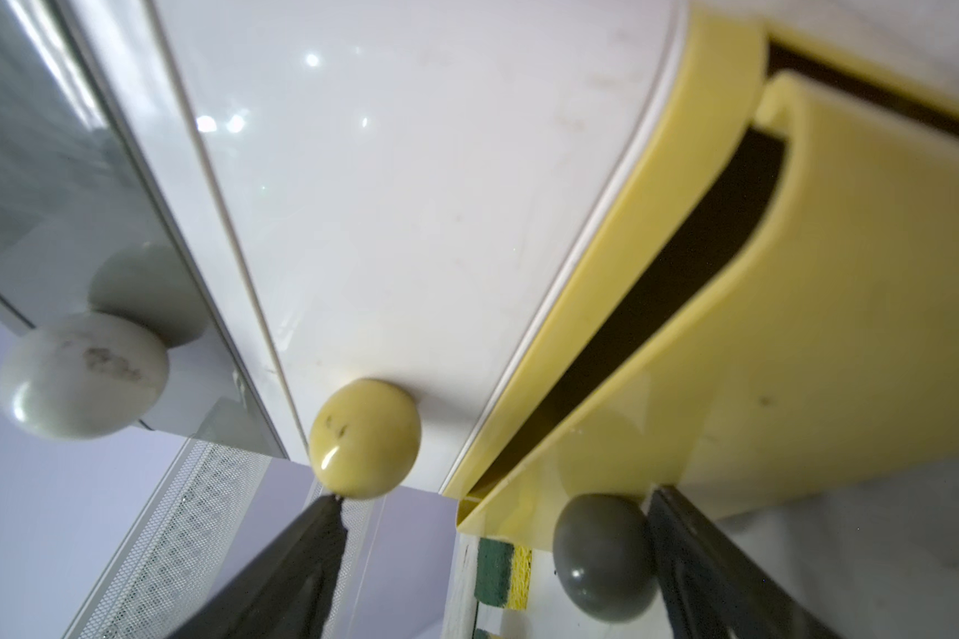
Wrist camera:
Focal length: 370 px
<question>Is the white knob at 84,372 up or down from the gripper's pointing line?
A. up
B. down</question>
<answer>A</answer>
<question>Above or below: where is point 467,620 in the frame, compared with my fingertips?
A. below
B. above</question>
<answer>A</answer>
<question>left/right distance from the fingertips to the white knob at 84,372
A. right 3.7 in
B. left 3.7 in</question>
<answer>B</answer>
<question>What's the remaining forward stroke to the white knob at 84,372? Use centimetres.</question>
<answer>0.6 cm</answer>
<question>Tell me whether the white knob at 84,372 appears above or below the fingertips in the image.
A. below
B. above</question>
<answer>B</answer>
